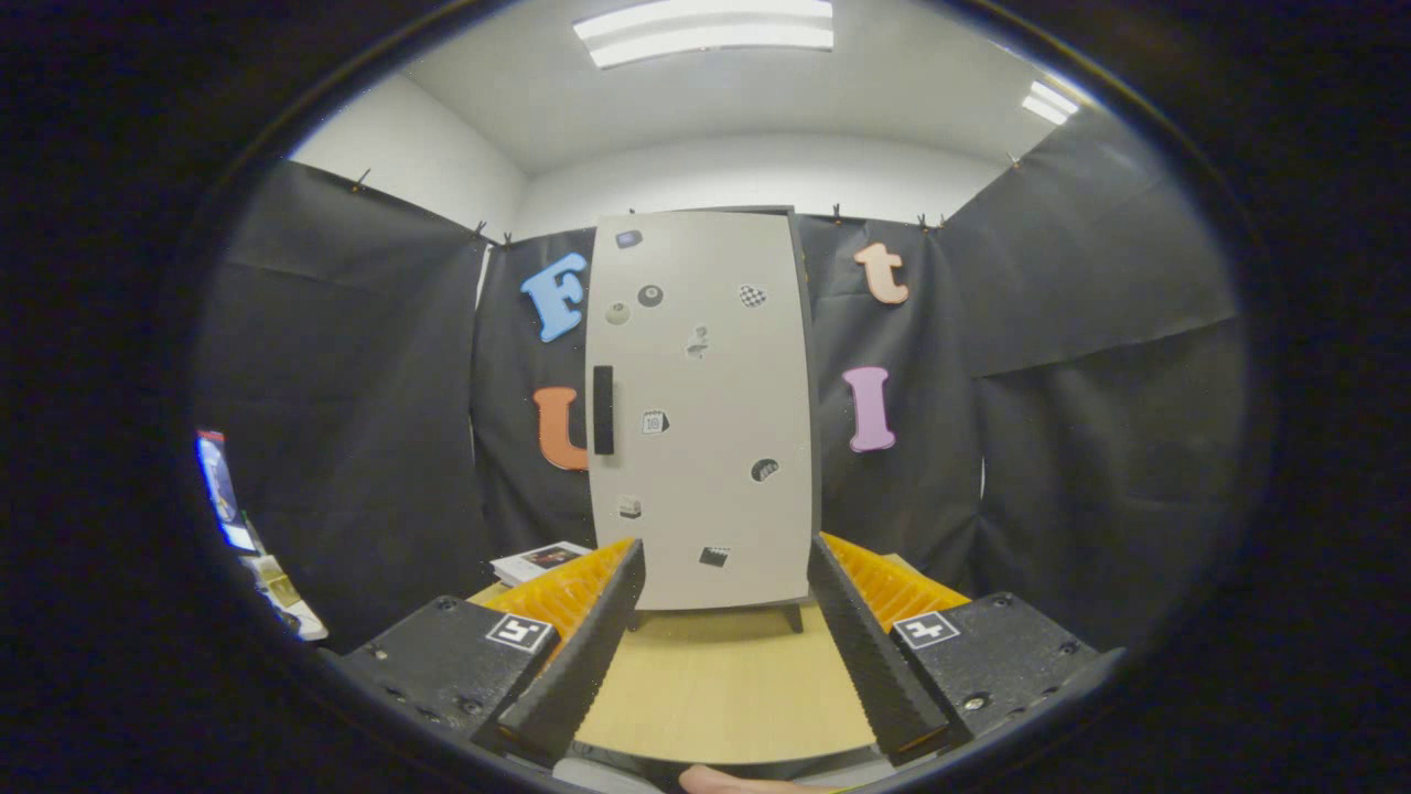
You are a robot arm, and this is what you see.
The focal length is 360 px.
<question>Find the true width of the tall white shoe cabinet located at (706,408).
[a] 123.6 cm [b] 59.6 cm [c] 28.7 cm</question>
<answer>c</answer>
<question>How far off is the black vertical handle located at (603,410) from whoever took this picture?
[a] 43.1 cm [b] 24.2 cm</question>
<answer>a</answer>
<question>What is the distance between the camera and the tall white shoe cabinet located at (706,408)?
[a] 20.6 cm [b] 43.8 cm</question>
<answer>b</answer>
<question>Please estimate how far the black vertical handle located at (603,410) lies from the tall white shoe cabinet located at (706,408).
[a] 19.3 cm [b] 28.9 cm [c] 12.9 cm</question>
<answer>c</answer>
